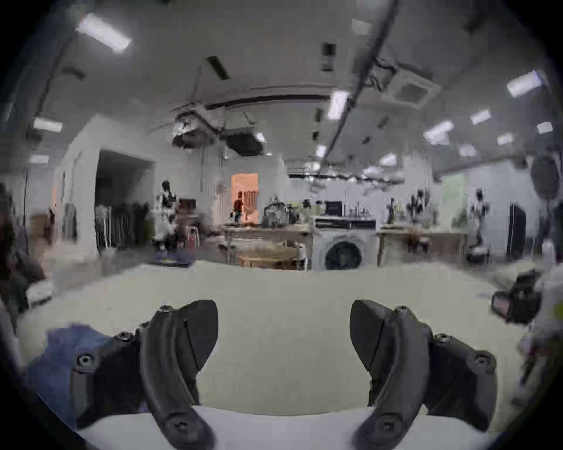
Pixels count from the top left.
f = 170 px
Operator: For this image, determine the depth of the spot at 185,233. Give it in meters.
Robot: 3.79 meters
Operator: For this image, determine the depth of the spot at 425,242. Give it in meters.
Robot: 3.18 meters
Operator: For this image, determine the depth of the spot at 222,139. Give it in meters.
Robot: 5.39 meters
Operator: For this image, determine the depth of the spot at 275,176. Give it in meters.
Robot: 6.34 meters
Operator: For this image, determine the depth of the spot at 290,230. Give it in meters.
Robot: 1.56 meters
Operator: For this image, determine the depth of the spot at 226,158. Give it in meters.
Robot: 6.39 meters
